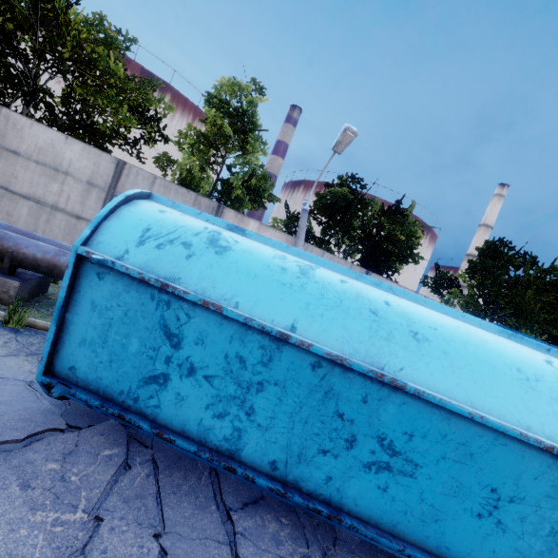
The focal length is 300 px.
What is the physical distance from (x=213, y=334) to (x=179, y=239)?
3.43 feet

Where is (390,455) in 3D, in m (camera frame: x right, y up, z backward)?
(0.95, -1.52, -2.58)

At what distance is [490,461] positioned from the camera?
8.10ft

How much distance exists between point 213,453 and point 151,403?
2.46 feet

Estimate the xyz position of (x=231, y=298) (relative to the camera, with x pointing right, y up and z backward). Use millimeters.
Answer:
(-429, -184, -2728)

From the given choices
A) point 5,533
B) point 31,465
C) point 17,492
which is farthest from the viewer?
point 31,465

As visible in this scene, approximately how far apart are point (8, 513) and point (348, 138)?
10421mm

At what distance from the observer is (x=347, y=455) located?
263cm

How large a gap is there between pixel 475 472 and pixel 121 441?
3439 millimetres

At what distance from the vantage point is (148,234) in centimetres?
302

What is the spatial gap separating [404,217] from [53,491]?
51.9ft

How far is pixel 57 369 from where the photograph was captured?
2967mm

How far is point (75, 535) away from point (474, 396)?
3.34m

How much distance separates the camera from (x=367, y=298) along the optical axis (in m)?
3.06

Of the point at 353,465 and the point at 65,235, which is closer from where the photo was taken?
the point at 353,465

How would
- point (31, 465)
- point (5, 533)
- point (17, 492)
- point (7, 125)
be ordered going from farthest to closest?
point (7, 125), point (31, 465), point (17, 492), point (5, 533)

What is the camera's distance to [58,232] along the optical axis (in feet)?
26.9

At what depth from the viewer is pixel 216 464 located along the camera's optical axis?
2.71 m

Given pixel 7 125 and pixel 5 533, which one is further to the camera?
pixel 7 125

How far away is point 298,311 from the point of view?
2.74m

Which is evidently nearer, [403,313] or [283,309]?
[283,309]

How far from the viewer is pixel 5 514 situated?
222 cm

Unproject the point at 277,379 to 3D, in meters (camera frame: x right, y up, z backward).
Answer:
(-0.02, -0.90, -2.67)
